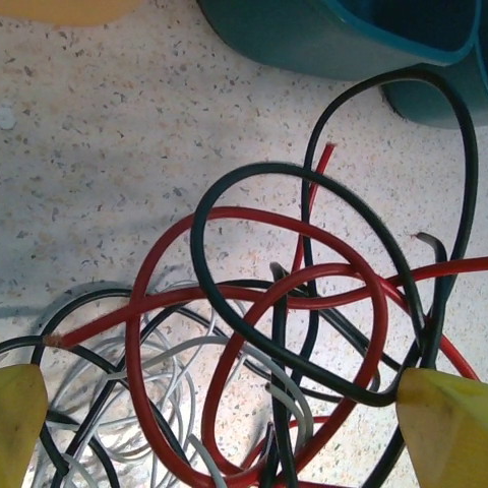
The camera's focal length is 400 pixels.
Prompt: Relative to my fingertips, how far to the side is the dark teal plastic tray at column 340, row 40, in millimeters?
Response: From here, 48 mm to the right.

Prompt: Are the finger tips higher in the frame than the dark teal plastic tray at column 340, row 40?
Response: No.

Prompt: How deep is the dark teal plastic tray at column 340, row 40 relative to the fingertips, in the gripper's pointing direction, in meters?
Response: 0.116 m more.

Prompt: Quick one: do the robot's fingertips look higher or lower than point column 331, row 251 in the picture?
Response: The robot's fingertips are lower in the picture.

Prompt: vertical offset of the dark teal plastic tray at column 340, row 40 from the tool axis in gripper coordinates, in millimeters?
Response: It's 74 mm up in the gripper's frame.

